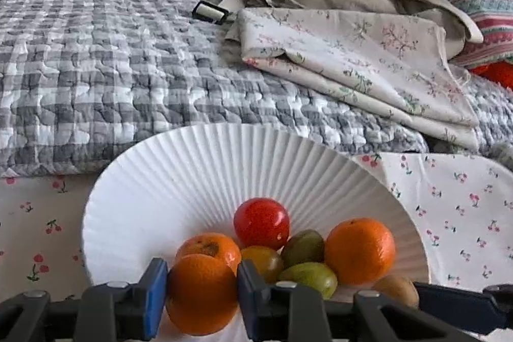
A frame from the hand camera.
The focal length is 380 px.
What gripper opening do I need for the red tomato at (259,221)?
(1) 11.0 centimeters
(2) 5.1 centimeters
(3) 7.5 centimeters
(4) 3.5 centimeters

(4) 3.5 centimeters

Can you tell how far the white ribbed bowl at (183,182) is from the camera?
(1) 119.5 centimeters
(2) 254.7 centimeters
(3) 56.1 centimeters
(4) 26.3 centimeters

(4) 26.3 centimeters

